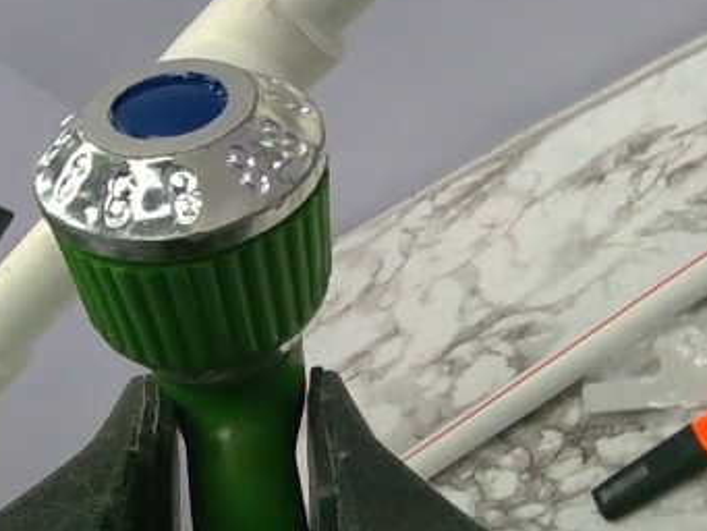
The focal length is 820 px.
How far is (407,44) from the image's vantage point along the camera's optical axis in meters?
0.74

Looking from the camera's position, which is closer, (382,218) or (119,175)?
(119,175)

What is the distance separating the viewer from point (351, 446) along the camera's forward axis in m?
0.10

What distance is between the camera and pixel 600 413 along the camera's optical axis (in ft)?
1.80

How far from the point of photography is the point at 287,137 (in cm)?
10.1

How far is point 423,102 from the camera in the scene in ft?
2.60

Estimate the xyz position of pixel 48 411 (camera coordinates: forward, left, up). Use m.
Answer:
(0.721, 0.279, -0.134)

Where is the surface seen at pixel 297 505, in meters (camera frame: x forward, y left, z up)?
(0.125, 0.009, -0.037)

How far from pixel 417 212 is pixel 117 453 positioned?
76.0 cm

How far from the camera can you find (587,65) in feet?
2.40

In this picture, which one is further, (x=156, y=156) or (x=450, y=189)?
(x=450, y=189)

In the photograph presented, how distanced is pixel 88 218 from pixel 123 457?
30 mm

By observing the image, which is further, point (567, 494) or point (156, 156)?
point (567, 494)

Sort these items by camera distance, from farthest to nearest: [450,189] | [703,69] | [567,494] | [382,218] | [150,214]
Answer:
[382,218]
[450,189]
[703,69]
[567,494]
[150,214]

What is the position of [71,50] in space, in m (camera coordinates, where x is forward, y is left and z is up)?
(0.800, 0.283, 0.216)

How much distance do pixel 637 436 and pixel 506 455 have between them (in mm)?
99

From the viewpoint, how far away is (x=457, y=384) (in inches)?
26.06

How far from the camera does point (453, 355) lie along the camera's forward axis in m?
0.68

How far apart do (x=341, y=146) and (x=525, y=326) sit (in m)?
0.31

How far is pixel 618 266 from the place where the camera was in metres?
0.61

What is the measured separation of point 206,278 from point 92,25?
29.54 inches

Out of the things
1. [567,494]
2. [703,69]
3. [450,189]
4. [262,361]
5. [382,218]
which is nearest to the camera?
[262,361]
